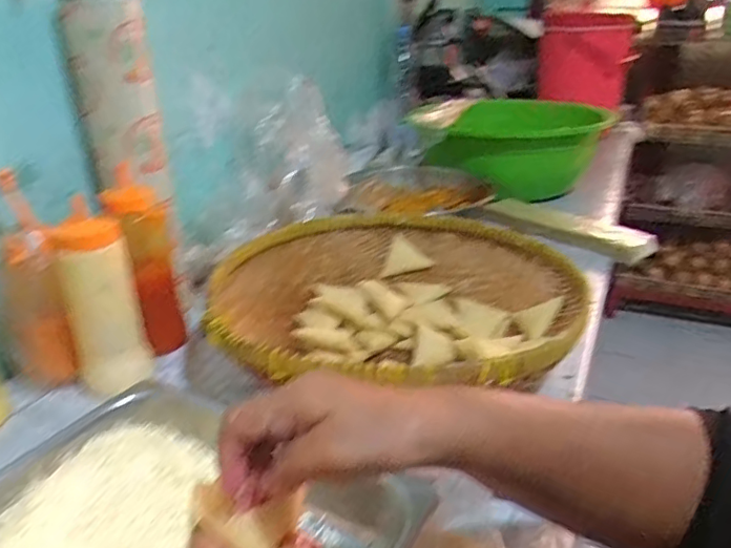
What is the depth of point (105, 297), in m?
0.614
